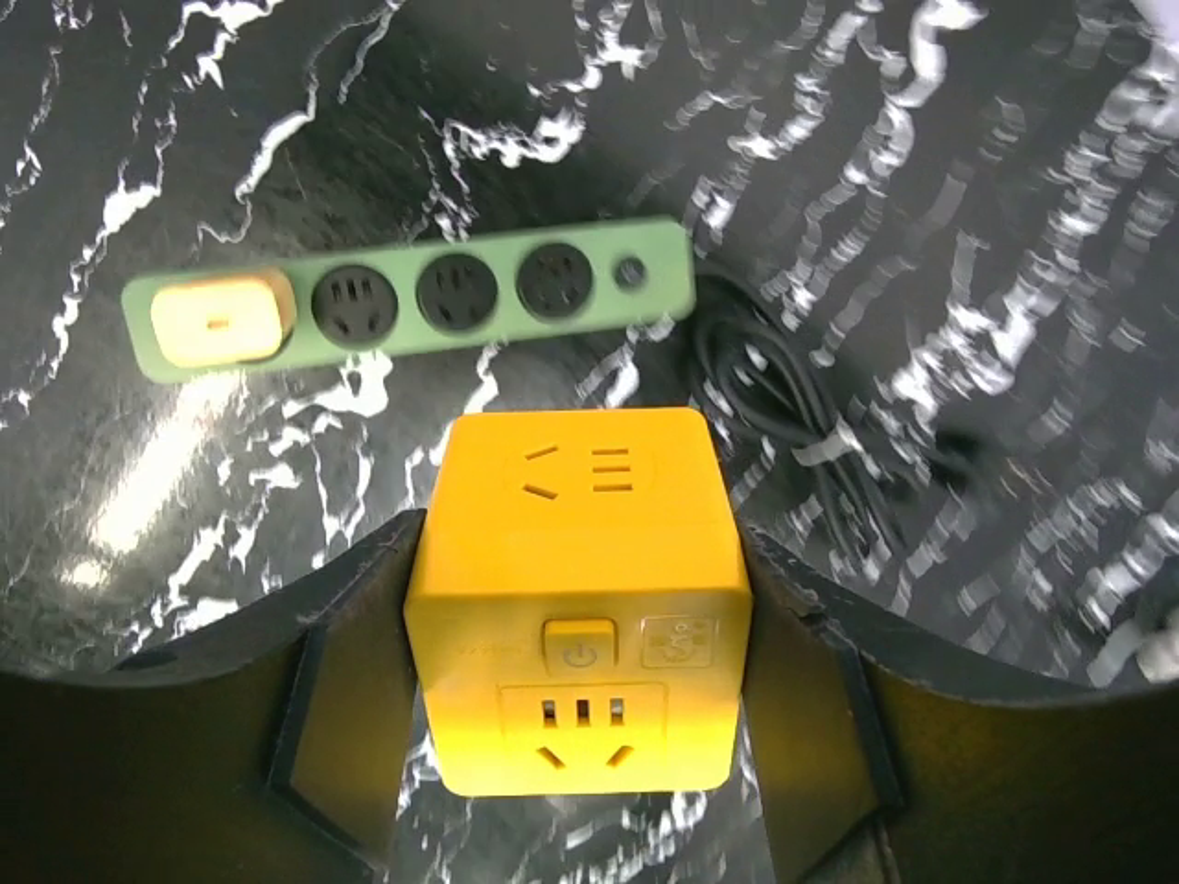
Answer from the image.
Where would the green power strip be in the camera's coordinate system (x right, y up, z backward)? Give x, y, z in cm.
(0.9, 8.1, -33.5)
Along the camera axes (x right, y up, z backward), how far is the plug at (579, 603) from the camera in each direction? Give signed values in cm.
(-0.2, -2.5, -11.7)
